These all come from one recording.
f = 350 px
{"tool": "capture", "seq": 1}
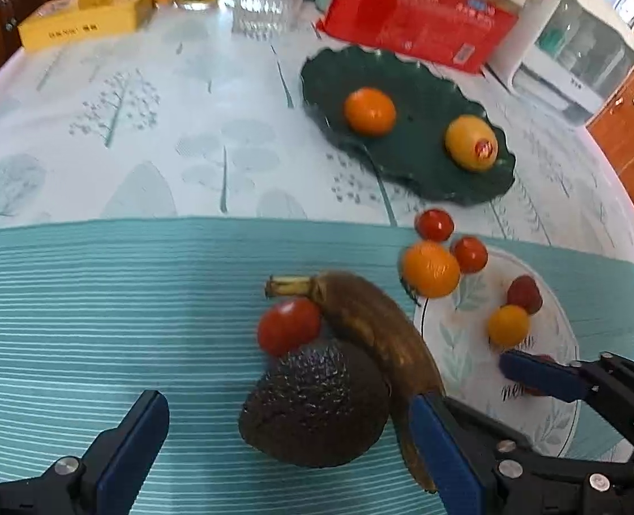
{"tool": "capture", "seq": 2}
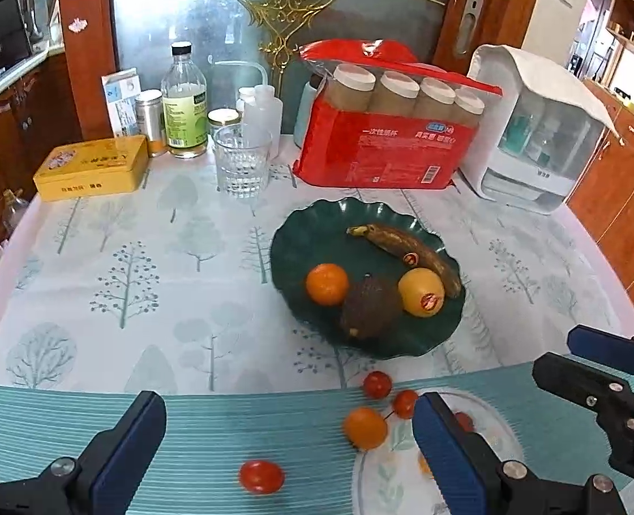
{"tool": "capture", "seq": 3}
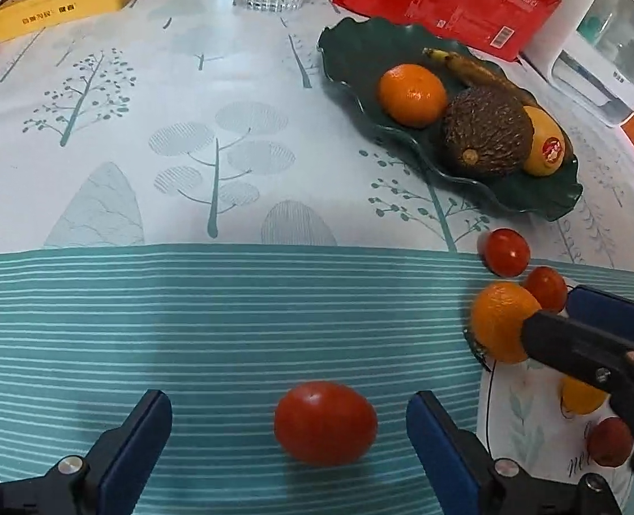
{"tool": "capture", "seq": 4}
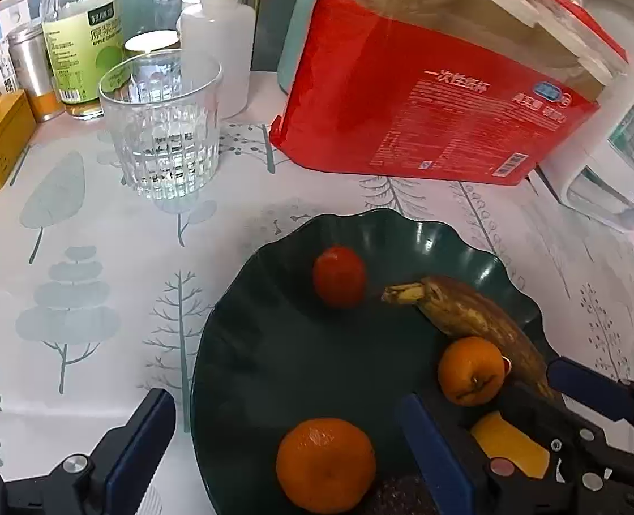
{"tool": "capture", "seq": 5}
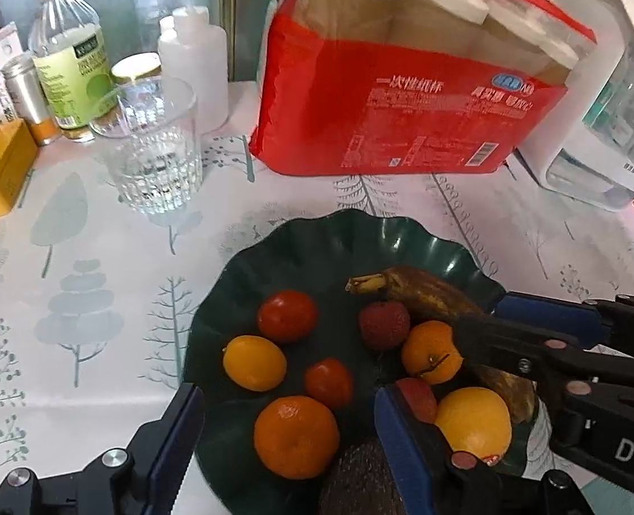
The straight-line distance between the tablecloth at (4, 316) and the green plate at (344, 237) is 28.1 cm.
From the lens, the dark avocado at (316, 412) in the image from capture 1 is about 13.7 cm away.
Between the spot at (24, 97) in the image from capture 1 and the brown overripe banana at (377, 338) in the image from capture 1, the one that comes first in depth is the brown overripe banana at (377, 338) in the image from capture 1.
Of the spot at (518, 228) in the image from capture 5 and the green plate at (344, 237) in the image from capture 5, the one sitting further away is the spot at (518, 228) in the image from capture 5.
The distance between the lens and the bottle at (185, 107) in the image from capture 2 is 48.5 cm.
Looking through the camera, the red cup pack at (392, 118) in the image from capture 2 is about 45.3 cm away.
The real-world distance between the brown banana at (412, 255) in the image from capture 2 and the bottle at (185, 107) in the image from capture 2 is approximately 40.2 cm.
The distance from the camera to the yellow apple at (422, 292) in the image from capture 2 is 36.5 cm.
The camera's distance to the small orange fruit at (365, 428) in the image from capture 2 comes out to 26.9 cm.
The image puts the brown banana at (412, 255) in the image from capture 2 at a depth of 42.7 cm.
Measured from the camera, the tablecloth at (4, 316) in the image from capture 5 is 19.2 cm away.
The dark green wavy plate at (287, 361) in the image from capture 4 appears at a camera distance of 18.1 cm.
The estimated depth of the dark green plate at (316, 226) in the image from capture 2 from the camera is 46.0 cm.
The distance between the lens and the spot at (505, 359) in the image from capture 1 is 17.6 cm.
